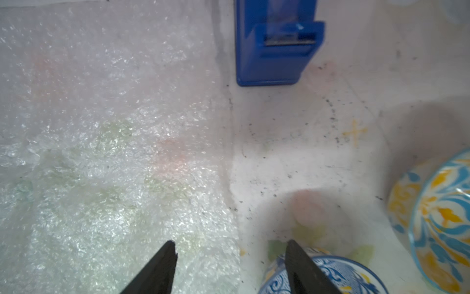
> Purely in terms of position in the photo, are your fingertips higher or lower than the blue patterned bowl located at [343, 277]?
higher
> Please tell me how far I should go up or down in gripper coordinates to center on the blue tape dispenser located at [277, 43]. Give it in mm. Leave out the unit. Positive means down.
-98
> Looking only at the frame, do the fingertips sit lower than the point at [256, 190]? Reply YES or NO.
YES
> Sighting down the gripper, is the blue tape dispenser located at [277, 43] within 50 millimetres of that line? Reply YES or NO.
NO
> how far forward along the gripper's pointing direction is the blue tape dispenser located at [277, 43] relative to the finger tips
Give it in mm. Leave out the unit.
50
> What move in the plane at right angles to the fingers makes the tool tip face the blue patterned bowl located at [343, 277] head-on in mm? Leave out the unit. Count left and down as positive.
(-96, 64)
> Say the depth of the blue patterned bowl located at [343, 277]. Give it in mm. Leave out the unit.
140
